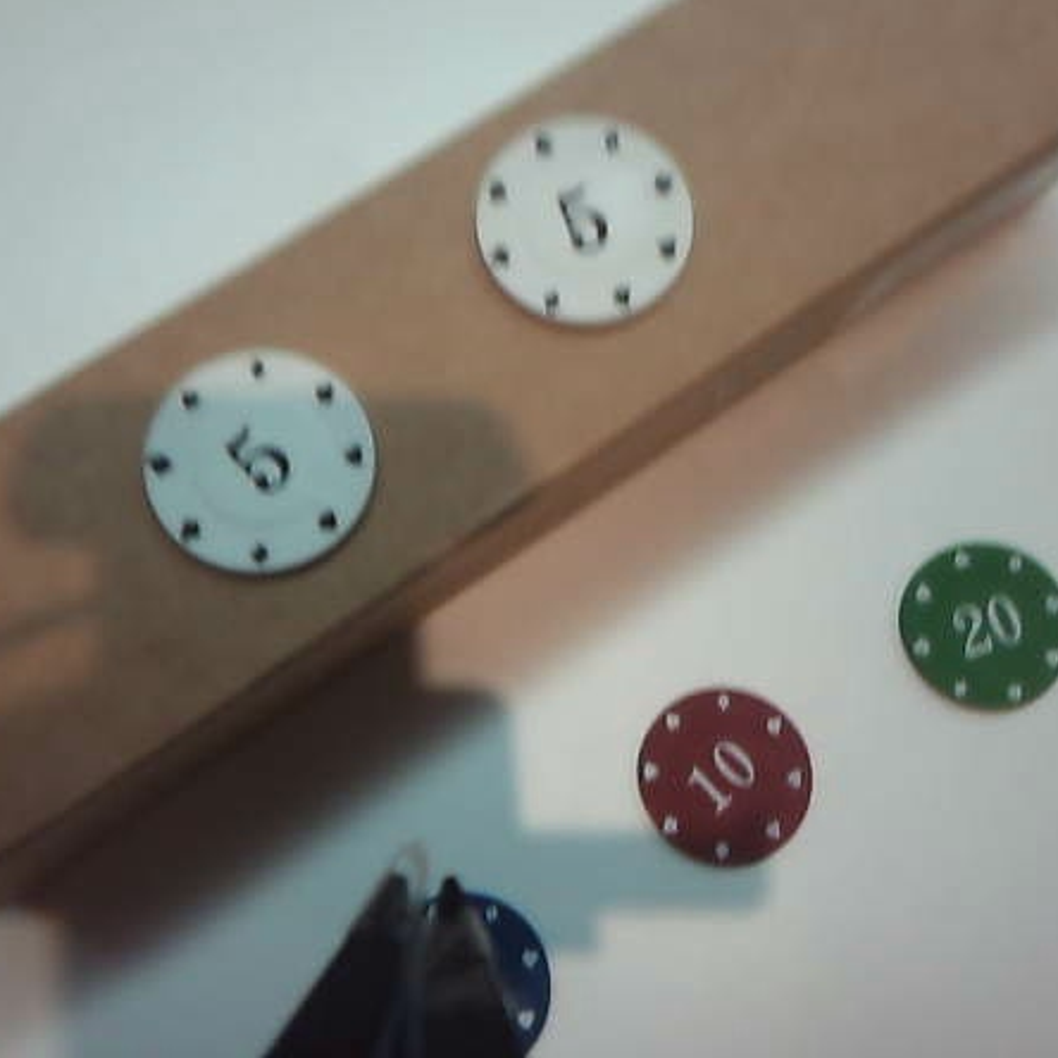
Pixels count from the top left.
Query: Estimate the distance from the camera to the white chip at (x=260, y=444).
1: 8.5 cm 2: 18.3 cm
Result: 2: 18.3 cm
Query: How wide must the gripper open to fit around the white chip at (x=260, y=444)?
1: 7.5 cm 2: 3.9 cm
Result: 2: 3.9 cm
